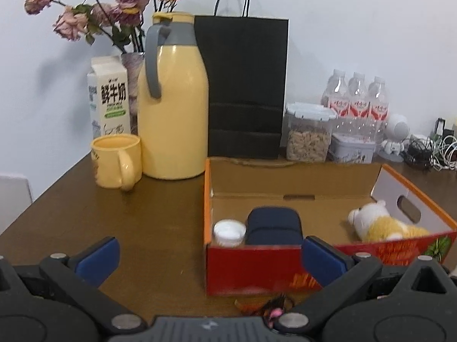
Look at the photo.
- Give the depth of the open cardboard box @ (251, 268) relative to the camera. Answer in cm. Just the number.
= 25.9
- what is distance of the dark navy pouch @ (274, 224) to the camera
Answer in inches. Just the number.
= 13.9
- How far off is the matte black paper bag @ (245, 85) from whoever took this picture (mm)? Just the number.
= 604
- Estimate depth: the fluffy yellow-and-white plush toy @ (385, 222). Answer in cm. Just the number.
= 30.0
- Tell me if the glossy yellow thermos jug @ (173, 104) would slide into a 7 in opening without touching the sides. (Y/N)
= Y.
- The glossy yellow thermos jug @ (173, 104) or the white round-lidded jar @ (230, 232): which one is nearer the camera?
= white round-lidded jar
